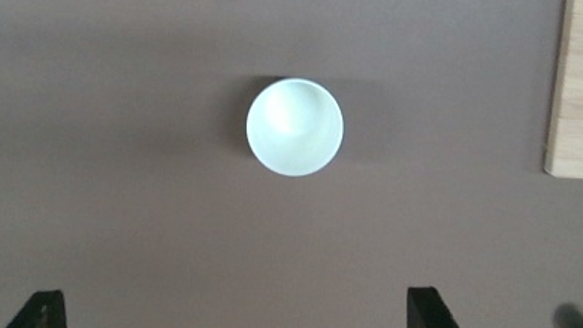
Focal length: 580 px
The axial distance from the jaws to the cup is 30 centimeters.
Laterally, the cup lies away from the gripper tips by 3 centimeters right.
